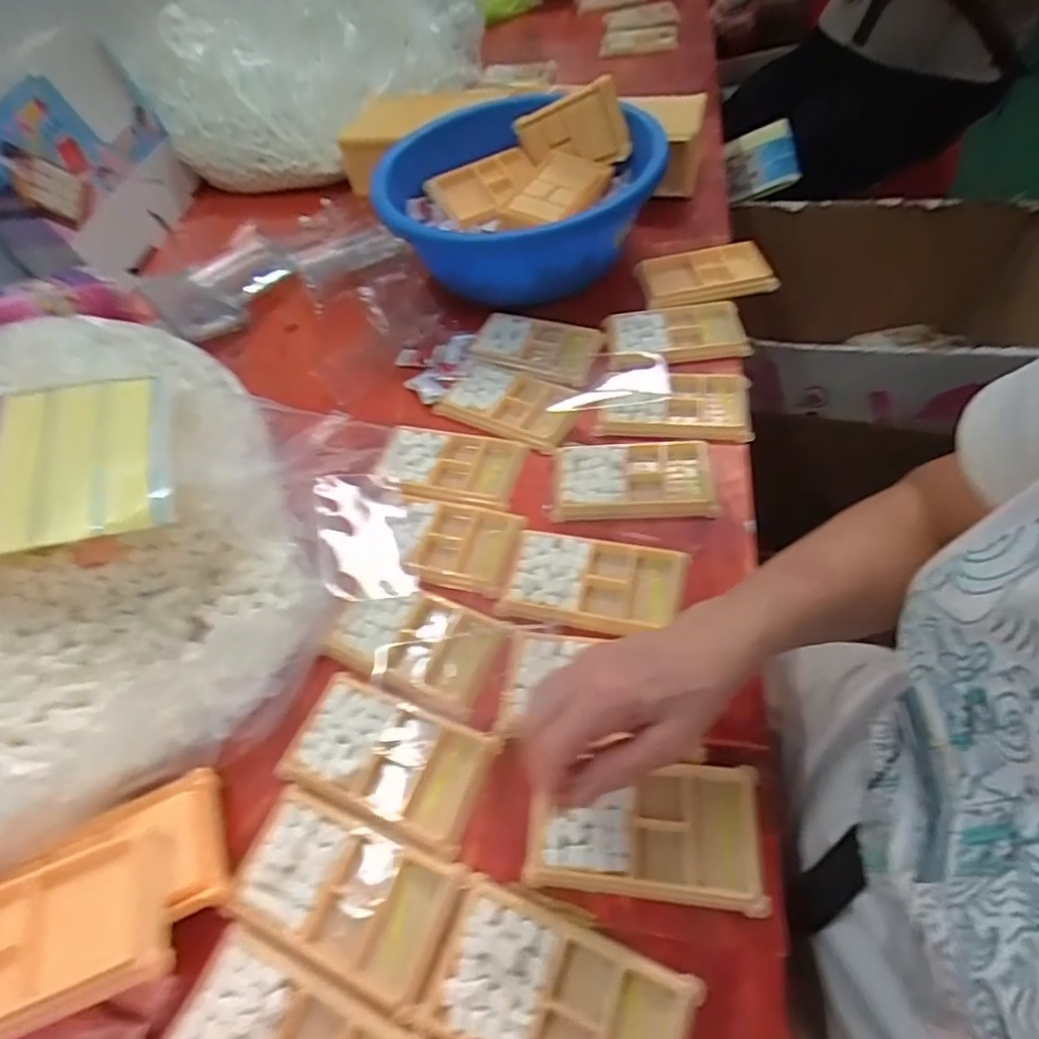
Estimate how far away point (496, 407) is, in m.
0.60
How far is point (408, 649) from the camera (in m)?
0.46
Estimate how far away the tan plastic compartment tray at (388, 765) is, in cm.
42.1
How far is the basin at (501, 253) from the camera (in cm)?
72.0
